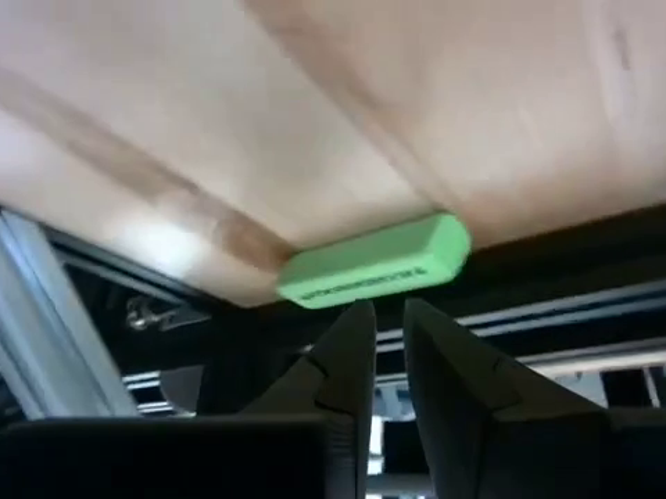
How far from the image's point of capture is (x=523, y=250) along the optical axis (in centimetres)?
12.6

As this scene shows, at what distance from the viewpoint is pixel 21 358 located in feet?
0.42

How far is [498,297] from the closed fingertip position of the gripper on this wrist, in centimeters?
3.6

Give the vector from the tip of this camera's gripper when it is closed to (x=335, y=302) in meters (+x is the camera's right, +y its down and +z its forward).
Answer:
(-0.015, 0.000, 0.040)

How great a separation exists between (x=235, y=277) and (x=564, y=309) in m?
0.11

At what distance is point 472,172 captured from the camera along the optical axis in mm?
100

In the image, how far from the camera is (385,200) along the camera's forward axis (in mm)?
113

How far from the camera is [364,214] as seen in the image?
119 millimetres

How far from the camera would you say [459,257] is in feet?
0.42

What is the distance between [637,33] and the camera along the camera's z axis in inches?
2.64

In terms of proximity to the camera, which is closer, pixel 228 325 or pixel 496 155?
pixel 496 155

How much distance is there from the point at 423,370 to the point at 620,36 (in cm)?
6.6

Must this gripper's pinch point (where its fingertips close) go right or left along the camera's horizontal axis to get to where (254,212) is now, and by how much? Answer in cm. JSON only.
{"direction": "left", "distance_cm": 3.6}

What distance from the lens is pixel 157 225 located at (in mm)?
130

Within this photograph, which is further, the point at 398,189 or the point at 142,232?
the point at 142,232

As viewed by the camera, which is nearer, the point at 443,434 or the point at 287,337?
the point at 443,434

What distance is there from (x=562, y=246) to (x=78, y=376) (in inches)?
5.62

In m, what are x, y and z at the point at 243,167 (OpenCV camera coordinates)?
(-0.020, -0.019, 0.104)

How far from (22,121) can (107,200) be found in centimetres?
2.9

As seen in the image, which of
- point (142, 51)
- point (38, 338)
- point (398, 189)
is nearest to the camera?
point (142, 51)

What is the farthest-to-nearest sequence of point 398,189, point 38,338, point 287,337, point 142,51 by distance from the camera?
1. point 287,337
2. point 38,338
3. point 398,189
4. point 142,51

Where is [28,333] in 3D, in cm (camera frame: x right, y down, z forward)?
(-8.4, 2.3, 12.8)

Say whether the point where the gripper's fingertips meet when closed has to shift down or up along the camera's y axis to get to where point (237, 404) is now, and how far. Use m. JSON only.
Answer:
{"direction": "down", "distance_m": 0.041}

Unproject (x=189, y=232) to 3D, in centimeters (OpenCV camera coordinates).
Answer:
(-4.1, -0.5, 13.2)

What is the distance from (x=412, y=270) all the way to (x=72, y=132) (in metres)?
0.09

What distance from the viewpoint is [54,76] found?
0.273 feet

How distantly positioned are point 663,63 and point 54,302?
15.5cm
